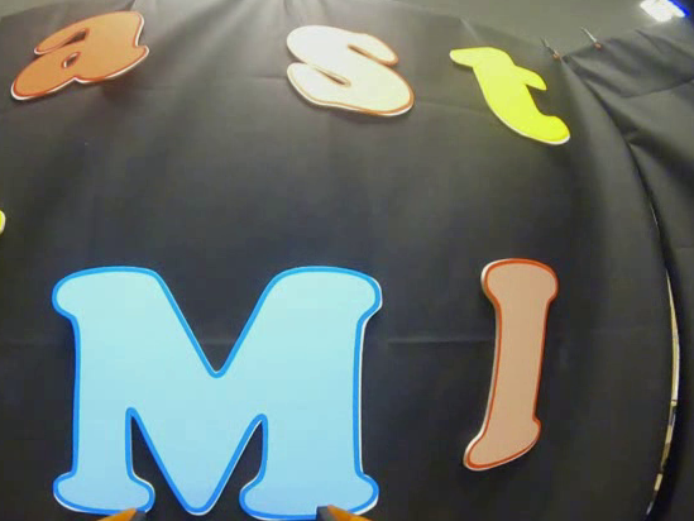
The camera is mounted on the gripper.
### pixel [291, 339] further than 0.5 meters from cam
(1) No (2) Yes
1

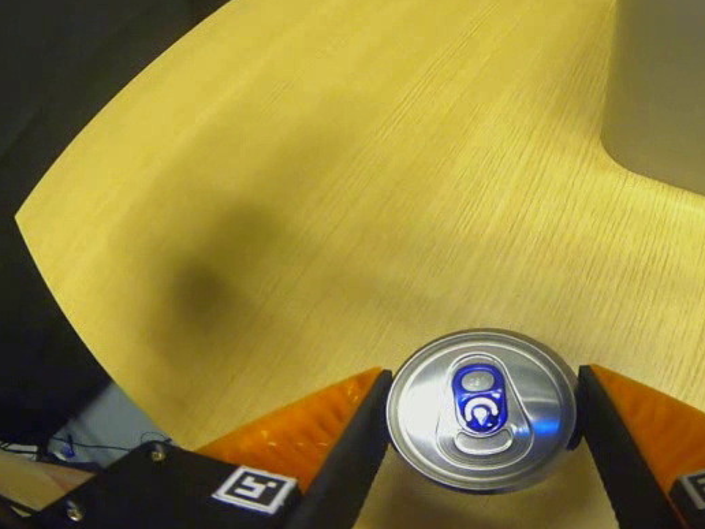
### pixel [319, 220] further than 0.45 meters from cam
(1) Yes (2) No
2

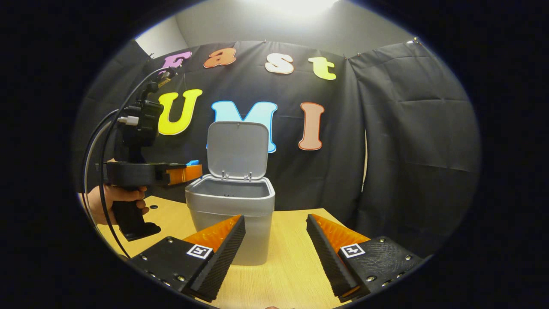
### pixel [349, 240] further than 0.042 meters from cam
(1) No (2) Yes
2

